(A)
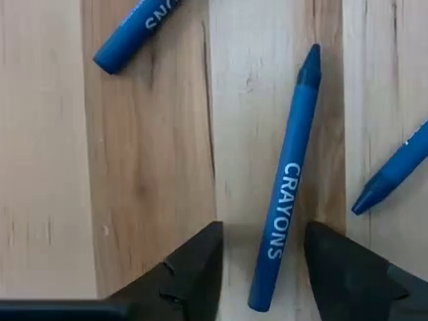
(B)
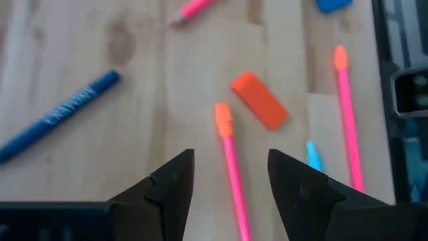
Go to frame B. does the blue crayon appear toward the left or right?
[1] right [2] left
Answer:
2
